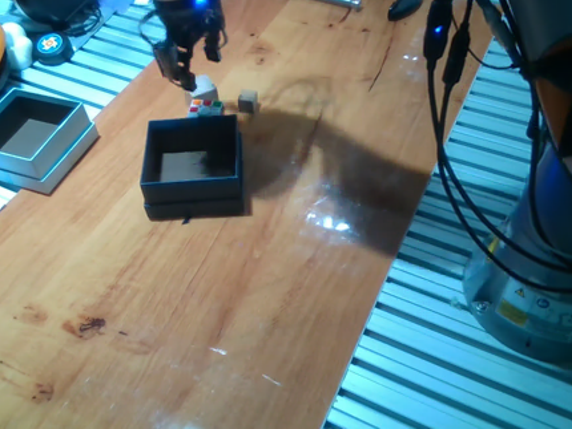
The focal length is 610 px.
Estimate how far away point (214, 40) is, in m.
0.949
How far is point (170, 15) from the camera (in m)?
0.834
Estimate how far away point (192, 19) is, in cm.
84.2
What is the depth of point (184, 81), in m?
0.918
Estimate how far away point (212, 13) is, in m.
0.934
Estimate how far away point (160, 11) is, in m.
0.840
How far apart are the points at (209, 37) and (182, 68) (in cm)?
8.6
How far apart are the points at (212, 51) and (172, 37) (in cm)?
11.7
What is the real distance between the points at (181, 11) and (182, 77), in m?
0.112
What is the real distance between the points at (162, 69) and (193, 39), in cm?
6.3
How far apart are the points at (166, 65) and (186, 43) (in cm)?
4.5
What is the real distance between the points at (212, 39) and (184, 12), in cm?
12.3
